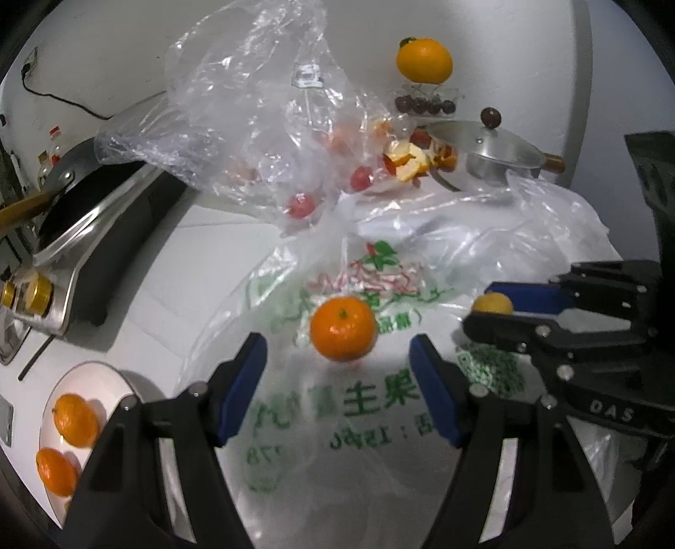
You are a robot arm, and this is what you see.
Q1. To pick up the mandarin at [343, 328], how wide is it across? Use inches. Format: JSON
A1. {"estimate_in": 1.6}

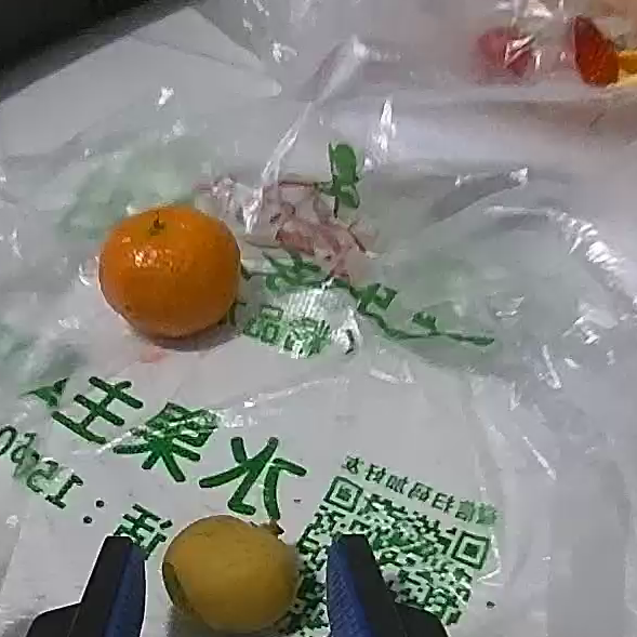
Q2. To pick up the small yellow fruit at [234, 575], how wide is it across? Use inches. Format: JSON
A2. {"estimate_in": 1.1}

